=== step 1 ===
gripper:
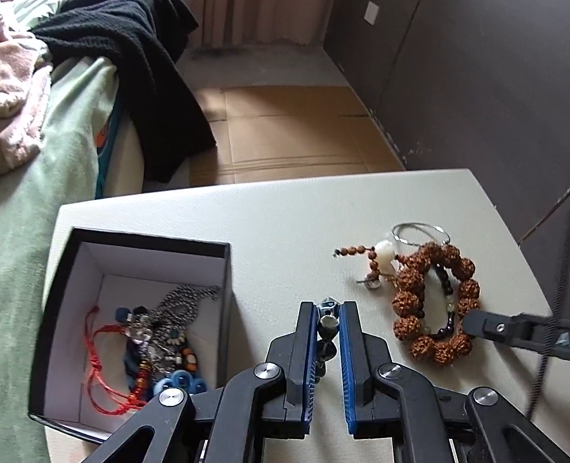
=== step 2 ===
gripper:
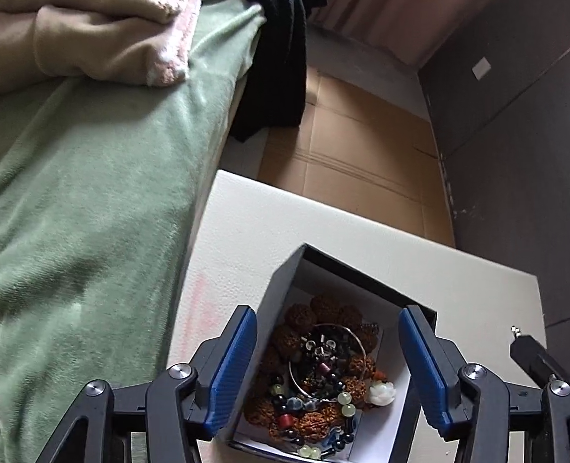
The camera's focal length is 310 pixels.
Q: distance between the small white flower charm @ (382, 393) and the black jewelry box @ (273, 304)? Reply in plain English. I get 0.090 meters.
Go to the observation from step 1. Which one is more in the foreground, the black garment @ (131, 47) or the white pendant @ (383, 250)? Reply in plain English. The white pendant is in front.
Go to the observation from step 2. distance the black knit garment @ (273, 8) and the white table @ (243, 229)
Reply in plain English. Straight line: 0.410 meters.
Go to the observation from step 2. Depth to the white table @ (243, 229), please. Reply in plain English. Estimated at 0.225 meters.
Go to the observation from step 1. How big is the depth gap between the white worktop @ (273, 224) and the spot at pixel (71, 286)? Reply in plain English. The white worktop @ (273, 224) is farther by 0.090 meters.
